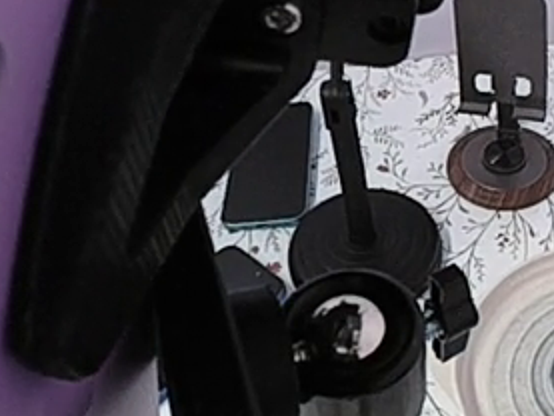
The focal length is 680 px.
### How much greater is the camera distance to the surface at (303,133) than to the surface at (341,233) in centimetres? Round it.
10 centimetres.

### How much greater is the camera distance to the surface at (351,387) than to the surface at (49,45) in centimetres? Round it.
4 centimetres.

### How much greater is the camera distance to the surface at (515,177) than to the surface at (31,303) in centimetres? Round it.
45 centimetres.

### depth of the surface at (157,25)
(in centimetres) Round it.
7 centimetres.

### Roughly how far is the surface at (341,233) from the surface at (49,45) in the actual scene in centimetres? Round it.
44 centimetres.

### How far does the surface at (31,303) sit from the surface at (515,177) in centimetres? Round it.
49 centimetres.

